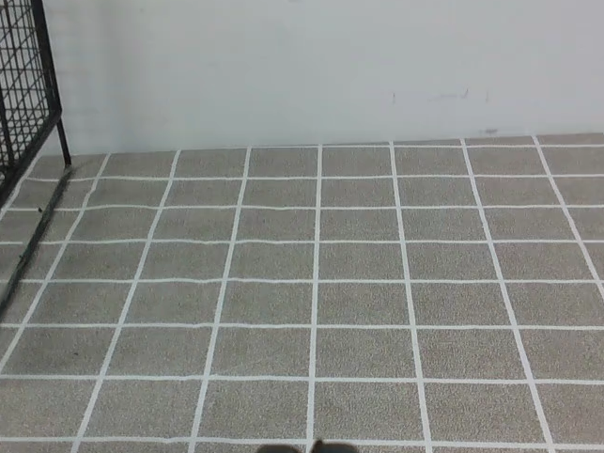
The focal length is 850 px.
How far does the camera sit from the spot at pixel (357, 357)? roughly 40.1 centimeters
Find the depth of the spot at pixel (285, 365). roughly 39.6 centimeters
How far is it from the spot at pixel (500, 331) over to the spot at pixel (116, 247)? roughly 21.7 centimeters
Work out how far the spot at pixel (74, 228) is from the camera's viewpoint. roughly 50.3 centimeters
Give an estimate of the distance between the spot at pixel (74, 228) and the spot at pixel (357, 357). roughly 20.1 centimeters
